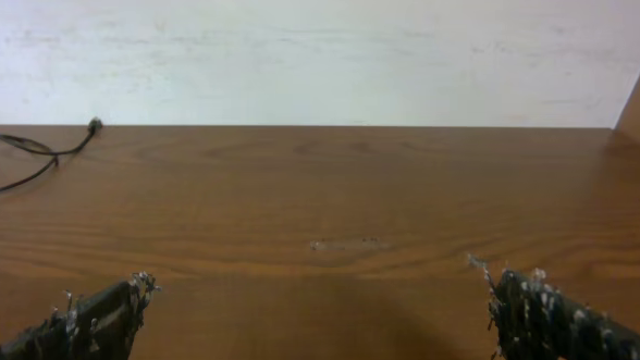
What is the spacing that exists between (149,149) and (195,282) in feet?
0.964

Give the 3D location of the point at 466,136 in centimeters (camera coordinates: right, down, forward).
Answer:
(24.1, -7.2, 59.2)

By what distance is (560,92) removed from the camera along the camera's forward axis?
604 mm

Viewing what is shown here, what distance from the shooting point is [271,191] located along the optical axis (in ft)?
1.433

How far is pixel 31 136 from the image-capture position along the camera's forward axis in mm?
554

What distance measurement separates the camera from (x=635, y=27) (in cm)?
55.9

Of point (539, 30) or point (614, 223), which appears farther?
point (539, 30)

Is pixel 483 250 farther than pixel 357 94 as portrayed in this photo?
No

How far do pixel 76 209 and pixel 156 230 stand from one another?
0.363 feet

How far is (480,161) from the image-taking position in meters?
0.522

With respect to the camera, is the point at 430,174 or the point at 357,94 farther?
the point at 357,94

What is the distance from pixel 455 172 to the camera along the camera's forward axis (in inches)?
19.36

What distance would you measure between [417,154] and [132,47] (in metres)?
0.469

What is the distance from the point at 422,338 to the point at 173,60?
520 millimetres

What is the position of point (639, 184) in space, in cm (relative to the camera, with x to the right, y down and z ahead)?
(42.0, 0.6, 47.7)

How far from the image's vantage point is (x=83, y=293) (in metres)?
0.294

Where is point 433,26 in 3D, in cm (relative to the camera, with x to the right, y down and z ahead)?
(17.2, -23.3, 54.2)

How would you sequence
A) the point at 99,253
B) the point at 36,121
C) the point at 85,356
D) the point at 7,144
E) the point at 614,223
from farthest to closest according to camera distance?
the point at 36,121, the point at 7,144, the point at 614,223, the point at 99,253, the point at 85,356

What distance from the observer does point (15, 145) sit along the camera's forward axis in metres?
0.525

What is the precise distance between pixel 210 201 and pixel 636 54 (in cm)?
69.1

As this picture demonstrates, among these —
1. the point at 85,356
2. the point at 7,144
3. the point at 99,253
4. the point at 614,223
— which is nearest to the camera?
the point at 85,356

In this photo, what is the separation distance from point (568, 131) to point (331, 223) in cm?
49.8

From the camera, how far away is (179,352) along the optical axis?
25.3cm
